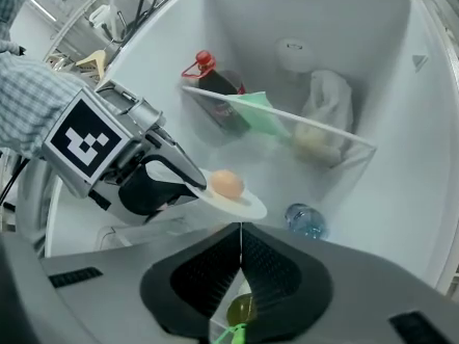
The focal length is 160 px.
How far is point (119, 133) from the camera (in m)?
0.099
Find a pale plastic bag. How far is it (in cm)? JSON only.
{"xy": [329, 101], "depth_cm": 33.3}
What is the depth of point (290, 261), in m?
0.061
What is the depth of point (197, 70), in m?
0.322
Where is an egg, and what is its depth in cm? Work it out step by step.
Pixel: (225, 182)
Edges: (211, 175), (242, 191)
Span in pixels = √((242 - 211)² + (191 - 175)²) = 35 px
Real span ≈ 5.5 cm
Depth = focal length × real span / span in pixels = 160 × 5.5 / 35 = 25.1 cm
